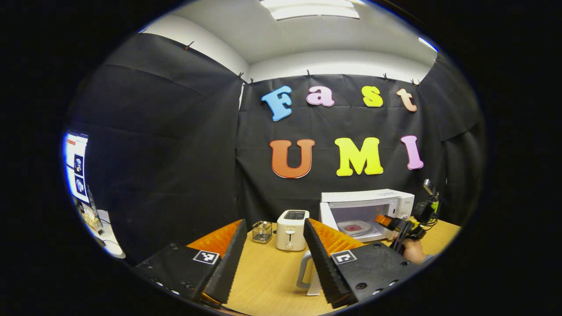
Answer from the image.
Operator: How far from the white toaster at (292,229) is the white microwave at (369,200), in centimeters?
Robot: 30.0 centimeters
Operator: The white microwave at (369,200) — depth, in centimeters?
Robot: 40.9 centimeters
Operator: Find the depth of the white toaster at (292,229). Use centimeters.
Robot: 44.2 centimeters
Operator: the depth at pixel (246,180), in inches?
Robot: 38.7 inches
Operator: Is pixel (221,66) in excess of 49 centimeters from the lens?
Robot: Yes
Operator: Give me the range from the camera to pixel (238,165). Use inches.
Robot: 39.2 inches
